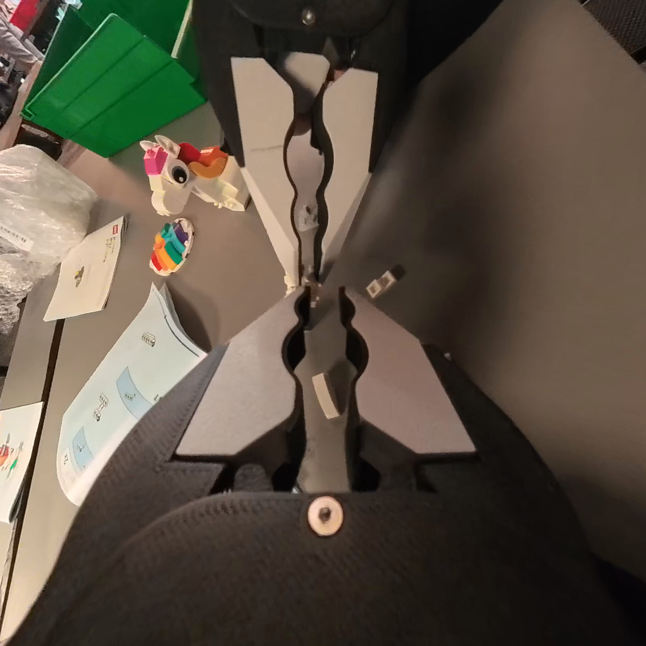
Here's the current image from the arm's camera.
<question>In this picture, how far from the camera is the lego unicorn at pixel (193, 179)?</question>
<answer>0.216 meters</answer>
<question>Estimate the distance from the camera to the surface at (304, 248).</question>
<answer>0.212 meters</answer>
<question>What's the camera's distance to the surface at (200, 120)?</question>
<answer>0.347 meters</answer>
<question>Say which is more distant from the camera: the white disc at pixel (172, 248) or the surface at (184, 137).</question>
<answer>the surface at (184, 137)</answer>
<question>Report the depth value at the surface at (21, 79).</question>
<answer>2.992 meters</answer>
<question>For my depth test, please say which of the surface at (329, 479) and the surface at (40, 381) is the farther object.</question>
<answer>the surface at (40, 381)</answer>
